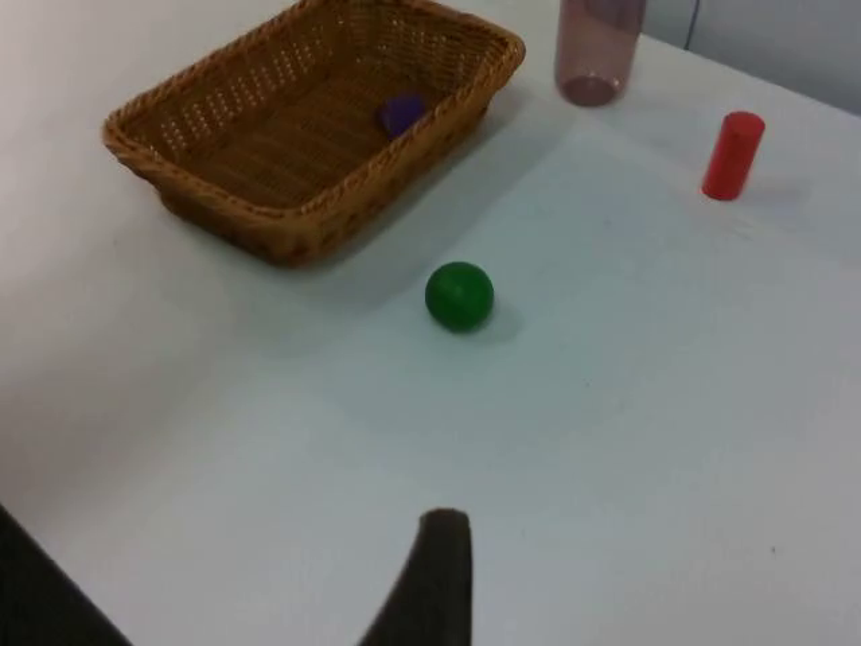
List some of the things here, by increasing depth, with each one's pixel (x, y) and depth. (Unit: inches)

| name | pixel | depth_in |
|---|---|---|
| green ball | [459, 296] | 20.3 |
| red cylinder | [741, 133] | 22.9 |
| purple object | [401, 112] | 25.3 |
| brown wicker basket | [272, 144] | 25.9 |
| purple object | [597, 39] | 26.1 |

